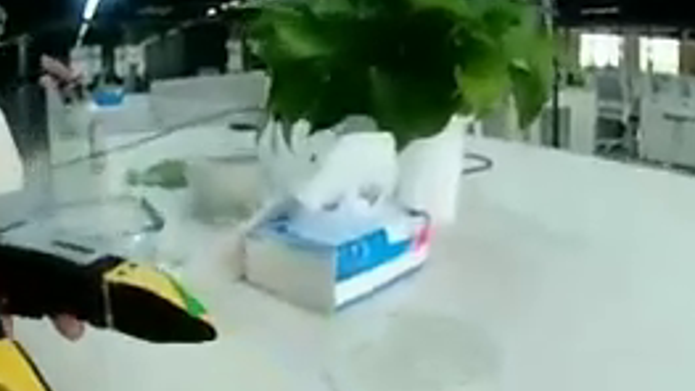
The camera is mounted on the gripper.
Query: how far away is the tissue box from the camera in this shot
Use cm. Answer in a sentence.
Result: The distance from the camera to the tissue box is 41.7 cm.
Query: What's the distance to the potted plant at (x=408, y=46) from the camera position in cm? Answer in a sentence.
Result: Along the camera's viewing axis, the potted plant at (x=408, y=46) is 53.3 cm out.
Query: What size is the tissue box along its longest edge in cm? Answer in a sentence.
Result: The span of the tissue box along its longest direction is 15.7 cm.
